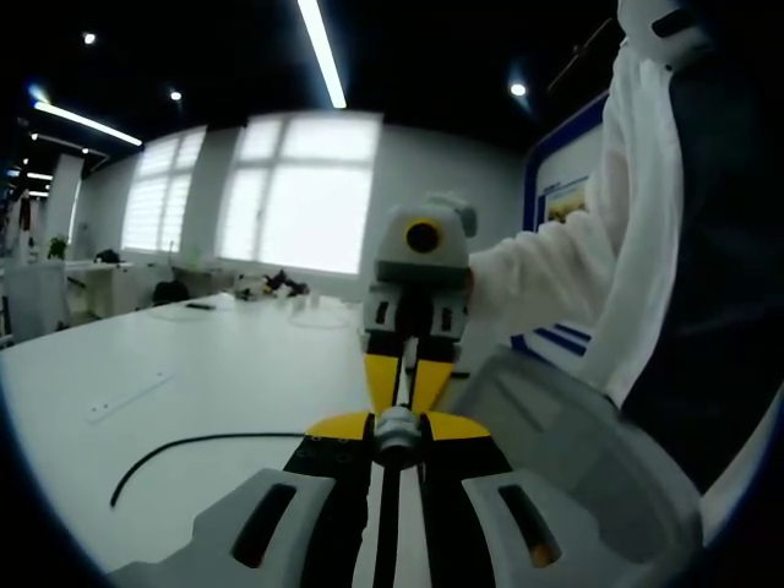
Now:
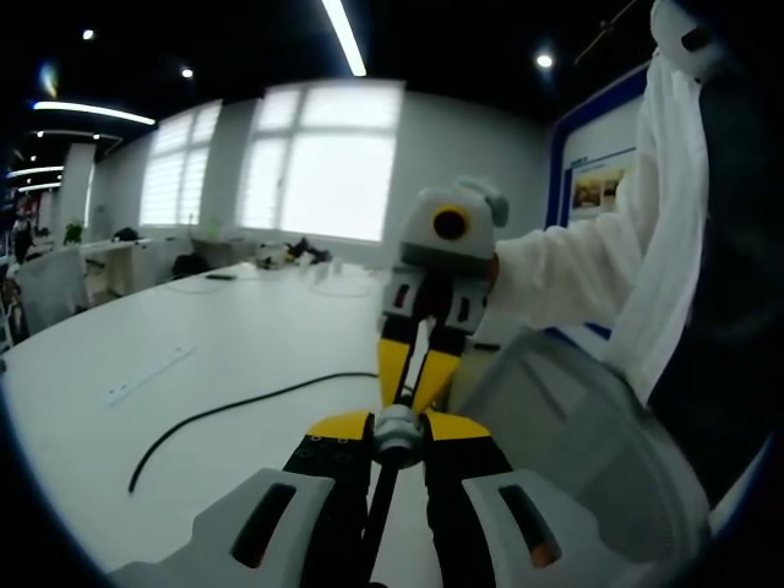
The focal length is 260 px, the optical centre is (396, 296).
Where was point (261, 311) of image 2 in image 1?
[240, 341]
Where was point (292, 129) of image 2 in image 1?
[272, 160]
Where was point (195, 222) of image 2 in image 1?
[175, 249]
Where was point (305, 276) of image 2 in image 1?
[283, 307]
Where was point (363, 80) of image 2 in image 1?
[342, 112]
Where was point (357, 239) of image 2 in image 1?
[334, 272]
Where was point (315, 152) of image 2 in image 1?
[295, 184]
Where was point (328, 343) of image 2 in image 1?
[307, 373]
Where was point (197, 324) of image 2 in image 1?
[177, 350]
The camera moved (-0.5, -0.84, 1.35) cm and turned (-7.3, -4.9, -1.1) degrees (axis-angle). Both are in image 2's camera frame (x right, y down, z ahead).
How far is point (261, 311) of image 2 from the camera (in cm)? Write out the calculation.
Same point in image 1: (240, 341)
Lens distortion: too large to triangulate
Estimated depth ≈ 80.0 cm
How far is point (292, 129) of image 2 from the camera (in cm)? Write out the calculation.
Same point in image 1: (272, 160)
Lens distortion: too large to triangulate
Estimated depth ≈ 218.5 cm
